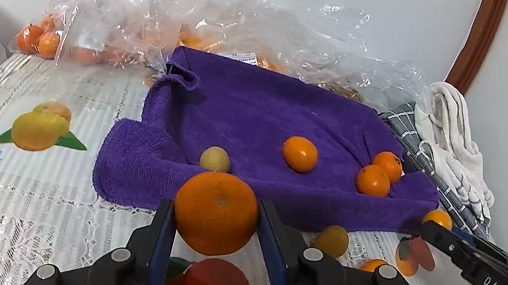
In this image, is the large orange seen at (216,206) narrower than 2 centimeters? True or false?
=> false
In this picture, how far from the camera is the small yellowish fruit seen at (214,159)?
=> 19.0 centimeters
